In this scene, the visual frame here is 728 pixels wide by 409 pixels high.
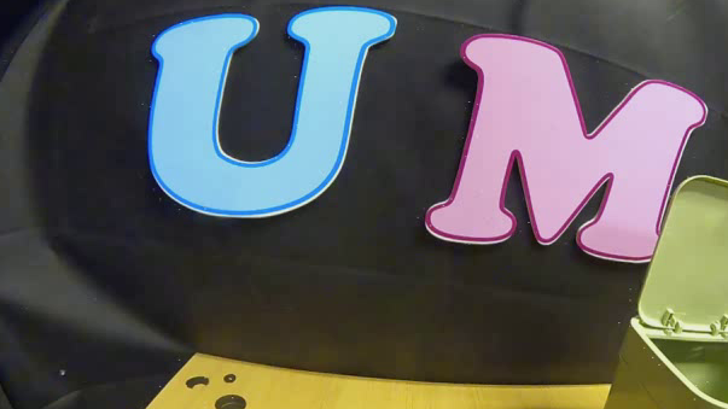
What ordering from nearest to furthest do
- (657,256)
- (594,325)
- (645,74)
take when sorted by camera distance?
(657,256) → (645,74) → (594,325)

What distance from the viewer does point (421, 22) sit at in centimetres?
40.7

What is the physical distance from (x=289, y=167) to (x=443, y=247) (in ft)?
0.73

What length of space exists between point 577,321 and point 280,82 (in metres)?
0.55

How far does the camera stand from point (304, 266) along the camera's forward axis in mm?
507

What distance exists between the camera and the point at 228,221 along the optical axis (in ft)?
1.61

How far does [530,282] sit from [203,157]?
46.8cm

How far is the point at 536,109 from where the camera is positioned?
412mm

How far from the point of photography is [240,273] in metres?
0.52

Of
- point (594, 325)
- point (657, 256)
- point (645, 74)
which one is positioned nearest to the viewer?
point (657, 256)

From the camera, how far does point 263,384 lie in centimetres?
56.3

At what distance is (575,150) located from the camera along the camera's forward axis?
1.368ft

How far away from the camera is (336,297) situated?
52.0 centimetres

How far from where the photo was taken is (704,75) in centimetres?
36.7

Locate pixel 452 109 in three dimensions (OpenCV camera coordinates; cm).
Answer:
(9.3, -12.7, 42.8)

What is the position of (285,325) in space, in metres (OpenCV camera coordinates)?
(-0.126, 0.194, 0.552)

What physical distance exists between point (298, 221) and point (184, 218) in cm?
17.0

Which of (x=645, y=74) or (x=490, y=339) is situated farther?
(x=490, y=339)

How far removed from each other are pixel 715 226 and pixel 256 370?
714 mm

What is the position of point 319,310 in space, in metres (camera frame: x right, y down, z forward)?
(-0.069, 0.165, 0.533)

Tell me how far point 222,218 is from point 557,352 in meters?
0.54

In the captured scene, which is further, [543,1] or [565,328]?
[565,328]

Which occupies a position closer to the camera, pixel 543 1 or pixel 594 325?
pixel 543 1
